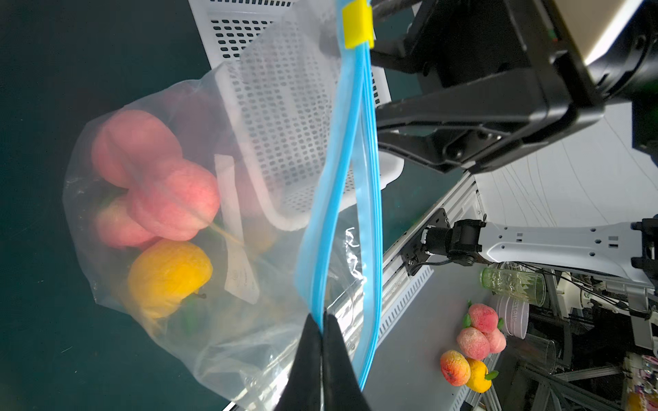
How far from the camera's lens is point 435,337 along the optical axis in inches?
23.75

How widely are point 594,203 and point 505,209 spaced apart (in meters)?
0.19

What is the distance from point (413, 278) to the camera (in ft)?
1.85

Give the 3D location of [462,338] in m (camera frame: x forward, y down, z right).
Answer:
(0.641, 0.361, 0.381)

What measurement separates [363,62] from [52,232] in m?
0.35

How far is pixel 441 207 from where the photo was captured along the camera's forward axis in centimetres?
63.3

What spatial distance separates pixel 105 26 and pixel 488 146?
413 mm

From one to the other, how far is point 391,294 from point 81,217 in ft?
1.73

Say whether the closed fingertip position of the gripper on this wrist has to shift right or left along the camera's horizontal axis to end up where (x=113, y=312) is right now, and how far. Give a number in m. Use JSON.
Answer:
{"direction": "left", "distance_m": 0.249}

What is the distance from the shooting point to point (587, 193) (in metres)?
0.58

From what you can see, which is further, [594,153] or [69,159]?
[594,153]

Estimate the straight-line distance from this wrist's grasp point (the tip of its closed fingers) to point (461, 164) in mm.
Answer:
116

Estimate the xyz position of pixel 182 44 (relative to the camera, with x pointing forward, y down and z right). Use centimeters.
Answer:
(31.2, -19.8, -19.6)

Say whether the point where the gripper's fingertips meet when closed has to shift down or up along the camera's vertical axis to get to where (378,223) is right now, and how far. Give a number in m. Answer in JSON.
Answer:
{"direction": "up", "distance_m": 0.041}

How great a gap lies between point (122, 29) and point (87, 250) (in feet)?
0.82

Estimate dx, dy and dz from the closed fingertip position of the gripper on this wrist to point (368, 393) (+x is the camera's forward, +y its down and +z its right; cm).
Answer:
(38.0, 32.3, 8.8)

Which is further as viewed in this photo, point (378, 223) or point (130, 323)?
point (130, 323)

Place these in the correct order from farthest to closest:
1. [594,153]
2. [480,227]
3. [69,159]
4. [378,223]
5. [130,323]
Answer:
[594,153], [480,227], [130,323], [69,159], [378,223]

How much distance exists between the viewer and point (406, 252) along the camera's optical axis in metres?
0.54

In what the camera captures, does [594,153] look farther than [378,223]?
Yes

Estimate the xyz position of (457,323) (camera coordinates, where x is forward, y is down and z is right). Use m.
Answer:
(0.663, 0.334, 0.379)

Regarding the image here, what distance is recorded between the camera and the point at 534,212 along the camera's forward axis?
67.9 cm

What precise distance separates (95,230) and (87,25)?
0.724 feet

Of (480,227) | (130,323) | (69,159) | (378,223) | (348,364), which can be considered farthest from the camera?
(480,227)

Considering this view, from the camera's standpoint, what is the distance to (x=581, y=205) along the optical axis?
59.6 cm

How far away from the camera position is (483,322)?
65.6 cm

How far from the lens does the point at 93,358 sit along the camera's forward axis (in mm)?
260
